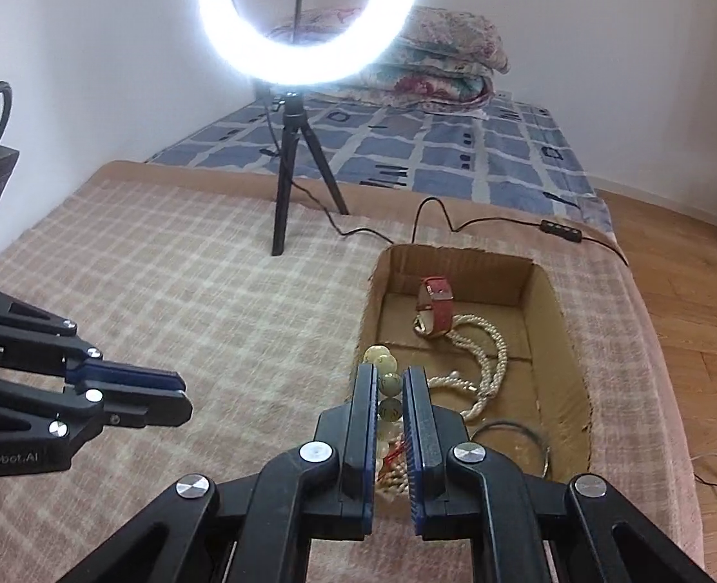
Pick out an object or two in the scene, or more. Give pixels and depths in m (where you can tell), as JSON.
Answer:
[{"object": "black tripod", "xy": [291, 128], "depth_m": 0.465}, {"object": "pale yellow bead bracelet", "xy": [387, 371]}, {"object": "open cardboard box", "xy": [559, 333], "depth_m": 0.321}]

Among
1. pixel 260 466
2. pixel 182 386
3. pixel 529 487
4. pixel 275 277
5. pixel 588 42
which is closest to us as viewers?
pixel 529 487

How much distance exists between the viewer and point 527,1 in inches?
44.50

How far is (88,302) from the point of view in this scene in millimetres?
412

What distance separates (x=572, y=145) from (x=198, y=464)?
1.732 m

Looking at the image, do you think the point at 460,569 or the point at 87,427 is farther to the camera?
the point at 460,569

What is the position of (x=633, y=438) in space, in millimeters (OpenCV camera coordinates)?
(247, 140, 281)

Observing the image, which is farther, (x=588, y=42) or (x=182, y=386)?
(x=588, y=42)

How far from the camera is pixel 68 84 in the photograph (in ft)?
1.710

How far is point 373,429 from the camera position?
0.091 meters

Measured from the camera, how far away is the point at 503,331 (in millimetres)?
392

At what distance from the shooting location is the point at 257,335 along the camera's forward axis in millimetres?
392

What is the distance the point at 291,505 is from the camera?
67mm

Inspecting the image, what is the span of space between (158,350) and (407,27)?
3.407ft

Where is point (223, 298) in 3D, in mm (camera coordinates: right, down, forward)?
(-152, 9, 430)

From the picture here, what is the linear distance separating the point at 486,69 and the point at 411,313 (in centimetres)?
92.7

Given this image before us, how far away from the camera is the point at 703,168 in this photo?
123.8 cm

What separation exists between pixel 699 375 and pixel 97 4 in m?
1.608
